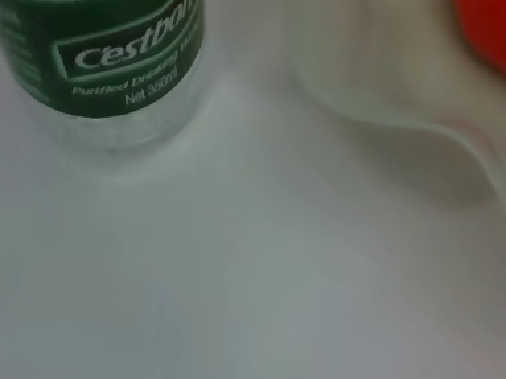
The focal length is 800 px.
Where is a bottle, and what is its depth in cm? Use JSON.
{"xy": [98, 31], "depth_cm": 17.8}
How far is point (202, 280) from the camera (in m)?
0.233
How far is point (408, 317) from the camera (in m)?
0.226
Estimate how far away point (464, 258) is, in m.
0.229
